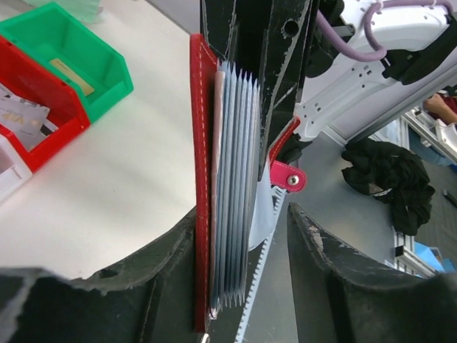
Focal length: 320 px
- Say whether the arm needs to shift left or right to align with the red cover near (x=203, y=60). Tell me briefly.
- My answer: left.
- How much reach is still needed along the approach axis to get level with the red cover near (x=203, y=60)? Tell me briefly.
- 0.016 metres ahead.
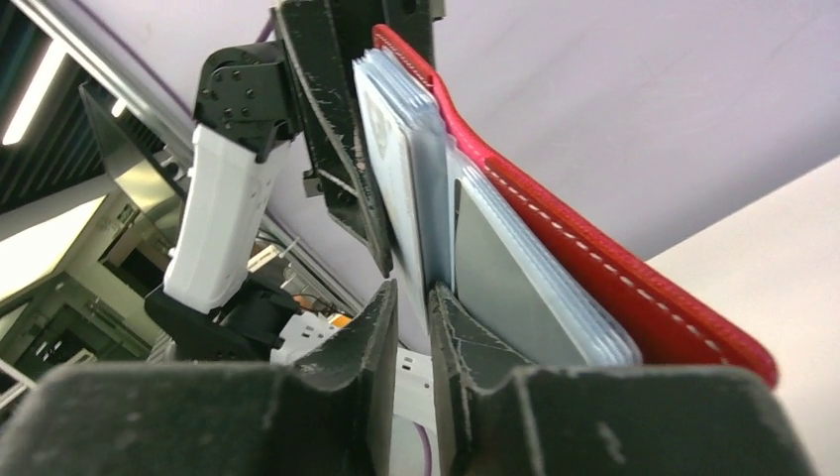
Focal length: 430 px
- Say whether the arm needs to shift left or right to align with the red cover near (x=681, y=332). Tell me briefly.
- My answer: right.
